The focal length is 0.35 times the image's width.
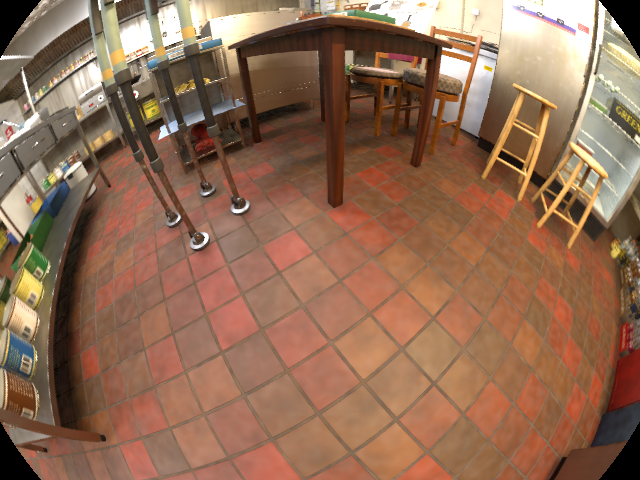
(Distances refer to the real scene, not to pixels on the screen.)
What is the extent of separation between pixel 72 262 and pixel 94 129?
2.957 m

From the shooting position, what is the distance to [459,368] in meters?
0.504

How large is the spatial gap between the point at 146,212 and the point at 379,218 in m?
1.318

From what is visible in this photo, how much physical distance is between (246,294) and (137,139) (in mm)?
3318

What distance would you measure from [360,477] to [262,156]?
1600 mm

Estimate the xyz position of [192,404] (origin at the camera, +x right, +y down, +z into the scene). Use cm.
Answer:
(-38.6, 49.8, 46.1)

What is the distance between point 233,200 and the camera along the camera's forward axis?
3.148 ft

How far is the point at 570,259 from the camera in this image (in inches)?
26.87

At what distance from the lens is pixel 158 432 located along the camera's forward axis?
0.374 metres

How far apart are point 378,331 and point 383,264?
249 mm

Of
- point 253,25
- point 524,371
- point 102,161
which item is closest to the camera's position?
point 524,371

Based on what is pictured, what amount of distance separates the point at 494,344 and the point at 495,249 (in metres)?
0.445

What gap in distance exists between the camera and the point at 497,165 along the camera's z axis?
1.265 metres

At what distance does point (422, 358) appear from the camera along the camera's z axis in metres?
0.545

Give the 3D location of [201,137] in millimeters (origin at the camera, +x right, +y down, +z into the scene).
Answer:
(-821, -710, 1271)

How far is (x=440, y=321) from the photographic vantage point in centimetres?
61.4

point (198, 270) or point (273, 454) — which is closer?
point (273, 454)

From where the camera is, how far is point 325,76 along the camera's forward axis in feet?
1.857

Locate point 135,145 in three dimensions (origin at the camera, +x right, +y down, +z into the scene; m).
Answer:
(-0.750, -0.384, 0.622)

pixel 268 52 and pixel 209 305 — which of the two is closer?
pixel 209 305

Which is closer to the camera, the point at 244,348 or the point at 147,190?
the point at 244,348

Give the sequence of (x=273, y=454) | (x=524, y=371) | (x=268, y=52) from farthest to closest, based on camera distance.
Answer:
(x=268, y=52), (x=524, y=371), (x=273, y=454)

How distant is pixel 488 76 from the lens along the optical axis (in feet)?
3.610
